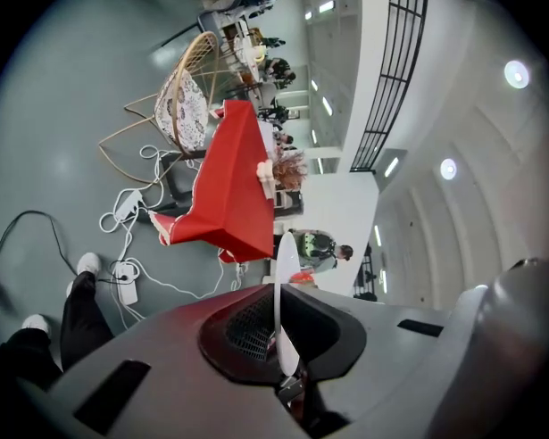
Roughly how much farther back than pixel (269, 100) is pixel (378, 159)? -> 1.79 m
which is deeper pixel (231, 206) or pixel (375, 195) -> pixel (375, 195)
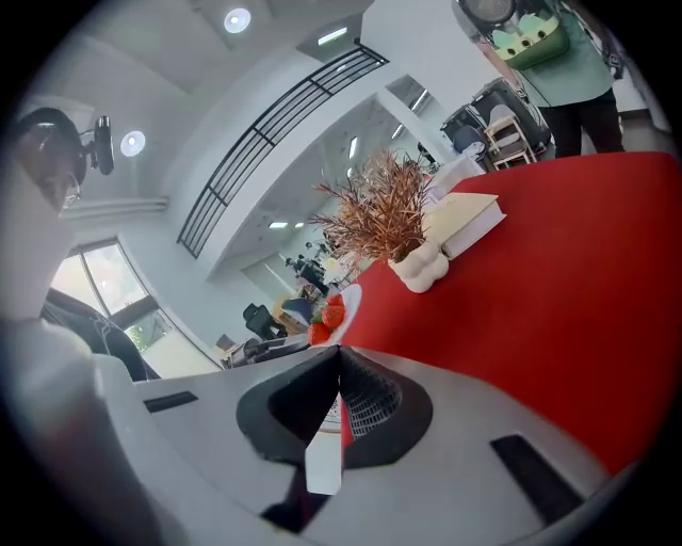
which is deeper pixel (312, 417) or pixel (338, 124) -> pixel (338, 124)
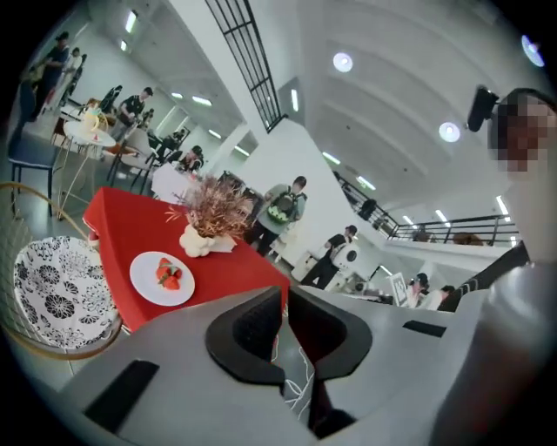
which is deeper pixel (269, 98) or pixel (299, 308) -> pixel (269, 98)
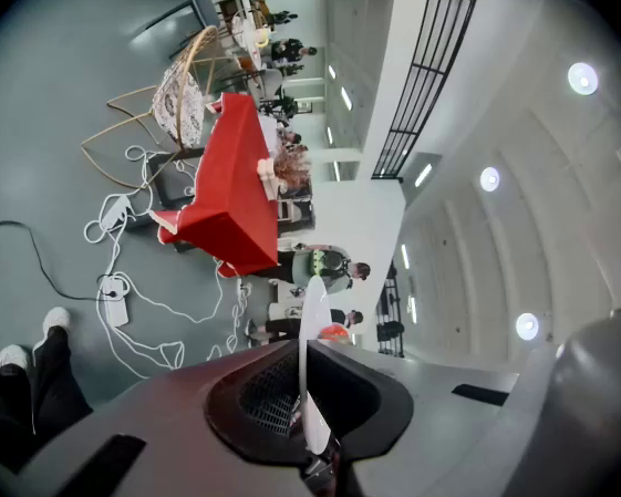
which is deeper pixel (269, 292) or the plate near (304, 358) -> pixel (269, 292)
